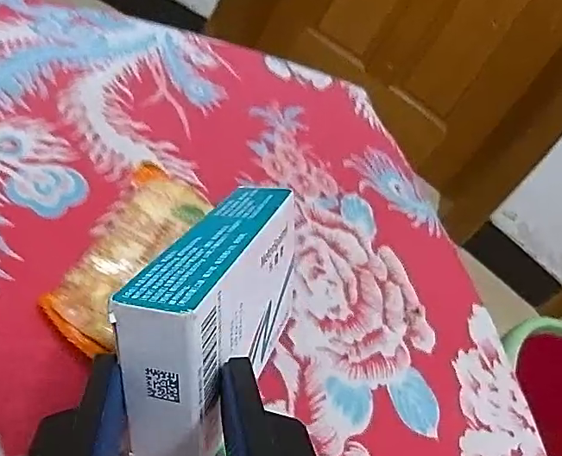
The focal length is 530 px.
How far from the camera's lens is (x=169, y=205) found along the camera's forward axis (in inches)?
8.83

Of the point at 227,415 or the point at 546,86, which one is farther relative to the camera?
the point at 546,86

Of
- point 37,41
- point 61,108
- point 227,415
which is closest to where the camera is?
point 227,415

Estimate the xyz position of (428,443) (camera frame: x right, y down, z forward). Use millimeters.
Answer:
(76, 103, 240)

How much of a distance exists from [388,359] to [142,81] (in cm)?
21.9

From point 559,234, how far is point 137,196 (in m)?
1.504

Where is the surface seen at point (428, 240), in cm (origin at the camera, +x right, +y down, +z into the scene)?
(10.3, 0.9, 36.1)

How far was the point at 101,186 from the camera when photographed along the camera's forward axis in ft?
0.791

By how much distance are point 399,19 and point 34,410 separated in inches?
60.89

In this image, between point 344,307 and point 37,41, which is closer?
point 344,307

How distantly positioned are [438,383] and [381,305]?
0.054m

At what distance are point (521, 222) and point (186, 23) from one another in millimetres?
1138

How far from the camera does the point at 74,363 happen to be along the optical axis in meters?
0.178

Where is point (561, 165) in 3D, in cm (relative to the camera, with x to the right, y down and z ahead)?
(78.4, -16.8, 132.4)

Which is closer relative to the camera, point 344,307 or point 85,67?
point 344,307

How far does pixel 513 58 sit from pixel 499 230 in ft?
1.651

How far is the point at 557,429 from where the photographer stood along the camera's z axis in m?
0.489

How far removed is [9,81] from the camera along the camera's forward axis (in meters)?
0.257

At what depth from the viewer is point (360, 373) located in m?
0.247

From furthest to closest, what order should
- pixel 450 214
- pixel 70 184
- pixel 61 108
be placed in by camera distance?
pixel 450 214 → pixel 61 108 → pixel 70 184

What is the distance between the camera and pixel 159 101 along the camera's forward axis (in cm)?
31.1

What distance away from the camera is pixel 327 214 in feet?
1.044

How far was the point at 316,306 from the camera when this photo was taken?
26.2cm
